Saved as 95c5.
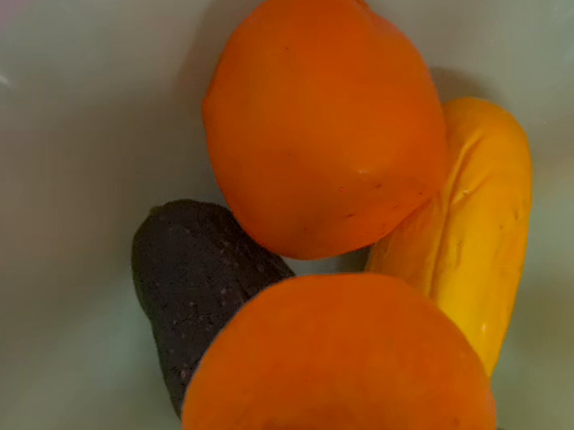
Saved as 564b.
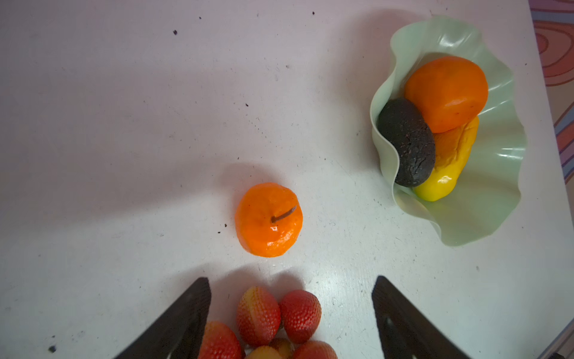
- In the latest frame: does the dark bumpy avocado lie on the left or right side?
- right
